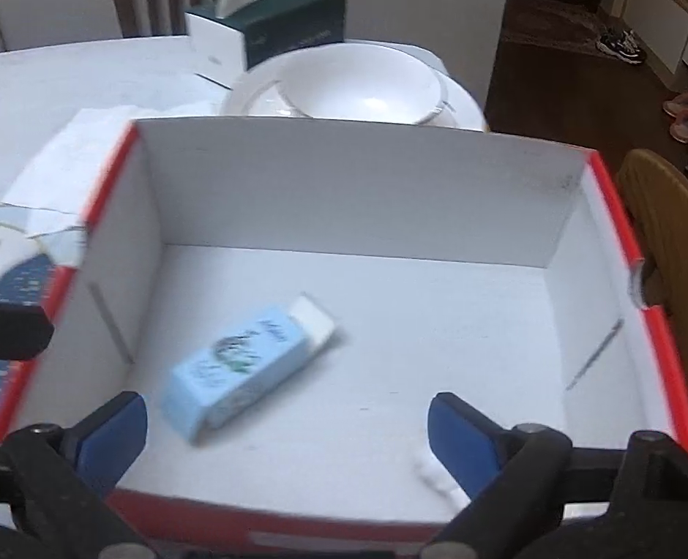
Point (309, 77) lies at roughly 38.3cm from the camera.
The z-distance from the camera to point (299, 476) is 27.5cm.
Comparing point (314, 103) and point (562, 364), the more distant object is point (314, 103).
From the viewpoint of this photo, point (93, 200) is 25.2cm away.
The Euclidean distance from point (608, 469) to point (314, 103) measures 34.8cm.
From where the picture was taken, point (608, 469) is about 8.6cm away.
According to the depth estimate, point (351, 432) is 29.4cm from the camera.
